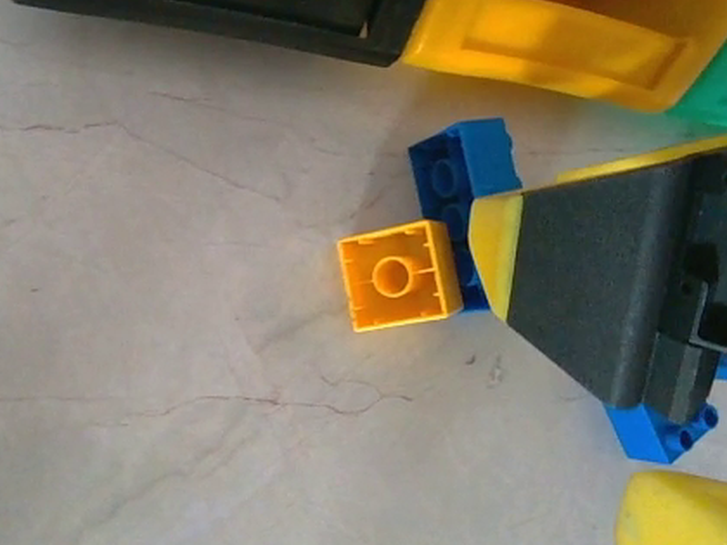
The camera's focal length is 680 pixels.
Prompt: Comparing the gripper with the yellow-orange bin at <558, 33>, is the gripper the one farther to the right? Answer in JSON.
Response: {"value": false}

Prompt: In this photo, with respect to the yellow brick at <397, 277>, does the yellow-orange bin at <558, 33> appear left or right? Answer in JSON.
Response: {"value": "right"}

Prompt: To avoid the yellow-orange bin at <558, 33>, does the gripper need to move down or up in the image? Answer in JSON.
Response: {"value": "down"}

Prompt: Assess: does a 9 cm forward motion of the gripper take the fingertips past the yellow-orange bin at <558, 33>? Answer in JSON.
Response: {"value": false}

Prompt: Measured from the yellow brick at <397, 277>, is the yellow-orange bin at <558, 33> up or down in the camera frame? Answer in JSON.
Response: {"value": "up"}

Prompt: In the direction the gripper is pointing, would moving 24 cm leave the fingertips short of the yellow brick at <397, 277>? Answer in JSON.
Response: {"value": false}

